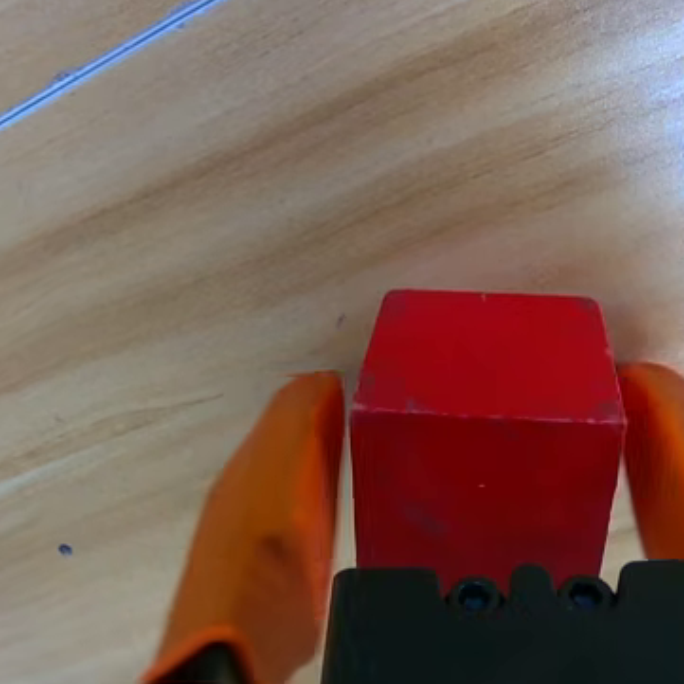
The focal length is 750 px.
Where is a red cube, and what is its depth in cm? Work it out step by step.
Position in the image: (486, 440)
Edges: (351, 439), (624, 439)
Size in the image = 624 − 351 = 273 px
Actual size ≈ 4.1 cm
Depth = focal length × actual size ÷ size in the image = 750 × 4.1 ÷ 273 = 11.3 cm
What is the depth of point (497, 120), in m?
0.125
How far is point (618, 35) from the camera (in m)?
0.117
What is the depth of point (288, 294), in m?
0.145
